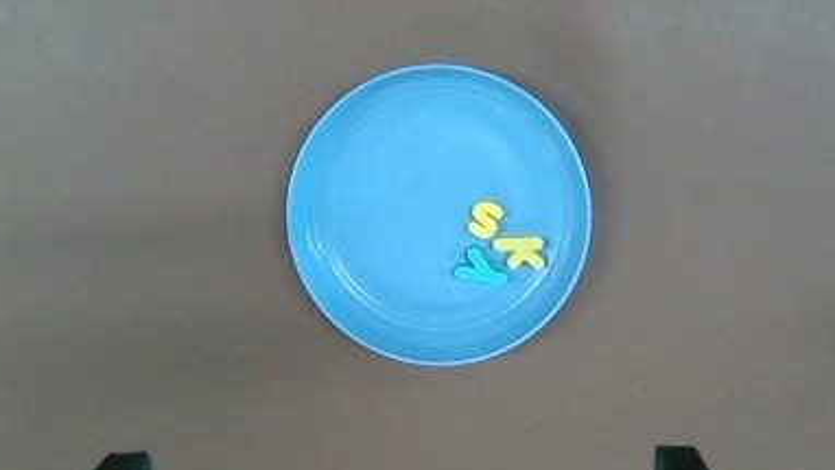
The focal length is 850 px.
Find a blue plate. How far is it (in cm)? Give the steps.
Location: (379, 221)
Opposite edges: (287, 215), (593, 215)
Apparent size = 593 - 287 = 306 px
Real size: about 19.8 cm
Distance = focal length * real size / apparent size = 850 * 19.8 / 306 = 55.0 cm
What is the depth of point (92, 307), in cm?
58.3
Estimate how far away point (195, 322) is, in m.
0.582
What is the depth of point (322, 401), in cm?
58.4
